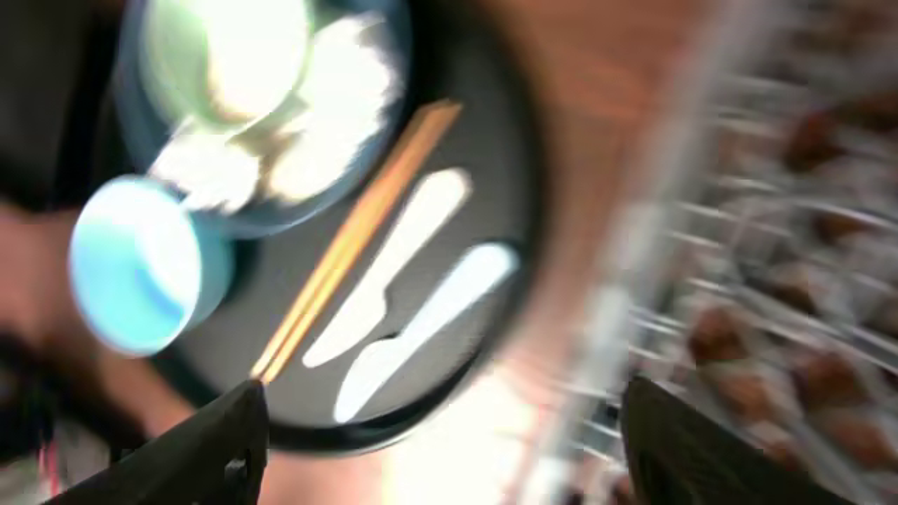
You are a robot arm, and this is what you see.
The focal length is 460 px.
Forward gap along the approach axis between gripper tips and the light blue cup at (150, 260)? Round it. Tell me briefly.
Roughly 25 cm.
lateral offset of the light blue cup at (150, 260) from the gripper fingers? Round it. Reply in plain English.
24 cm left to line up with the light blue cup at (150, 260).
